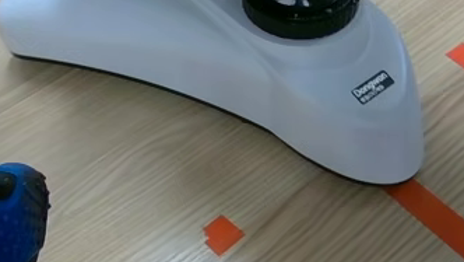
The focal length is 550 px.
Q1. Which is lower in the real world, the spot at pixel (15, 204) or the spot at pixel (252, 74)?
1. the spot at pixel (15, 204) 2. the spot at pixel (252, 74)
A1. 2.

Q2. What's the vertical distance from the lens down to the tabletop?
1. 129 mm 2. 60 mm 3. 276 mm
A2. 3.

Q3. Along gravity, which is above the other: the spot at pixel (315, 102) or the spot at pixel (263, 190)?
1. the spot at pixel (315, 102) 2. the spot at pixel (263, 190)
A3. 1.

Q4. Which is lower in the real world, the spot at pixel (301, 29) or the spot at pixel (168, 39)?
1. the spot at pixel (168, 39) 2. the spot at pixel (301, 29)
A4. 1.

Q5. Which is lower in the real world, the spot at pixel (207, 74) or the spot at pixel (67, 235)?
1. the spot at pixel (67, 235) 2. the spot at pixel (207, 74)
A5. 1.

